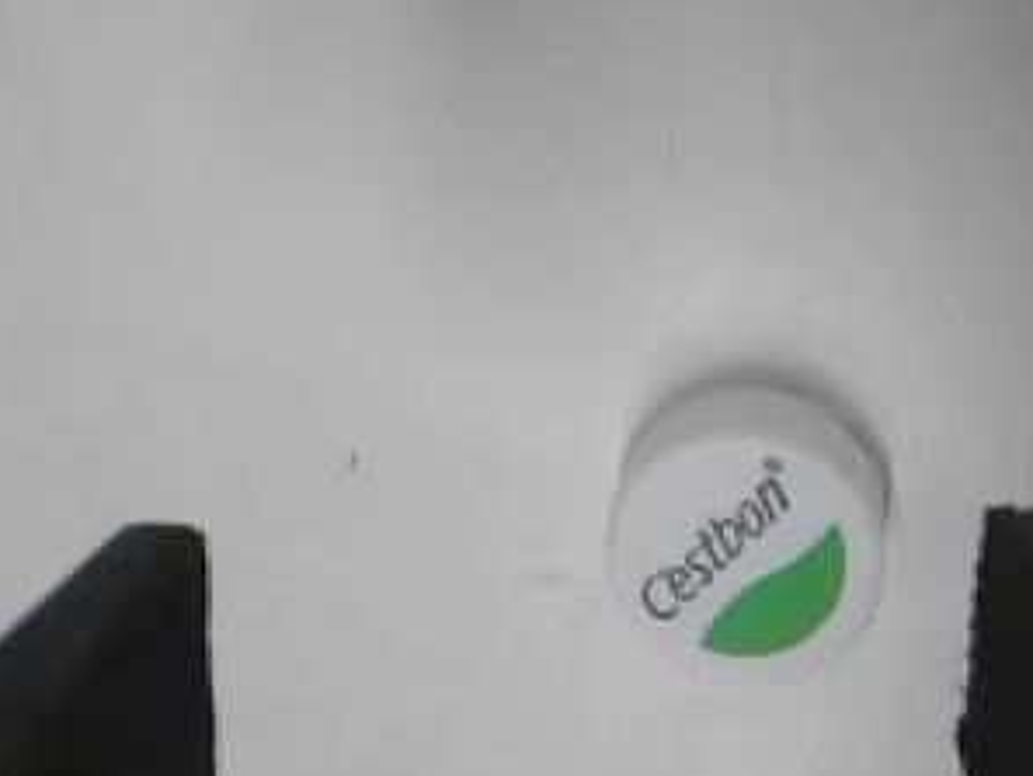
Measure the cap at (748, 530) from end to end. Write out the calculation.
Actual size ≈ 3.3 cm
Opposite edges: (734, 664), (766, 374)
Apparent size = √((766 − 734)² + (664 − 374)²) = 292 px
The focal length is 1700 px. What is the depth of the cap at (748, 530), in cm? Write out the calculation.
Depth = focal length × actual size / apparent size = 1700 × 3.3 / 292 = 19.2 cm
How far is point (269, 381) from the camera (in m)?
0.204
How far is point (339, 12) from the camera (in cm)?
18.9
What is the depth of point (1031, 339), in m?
0.189
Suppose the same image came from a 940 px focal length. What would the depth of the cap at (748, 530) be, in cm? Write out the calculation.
Depth = focal length × actual size / apparent size = 940 × 3.3 / 292 = 10.6 cm
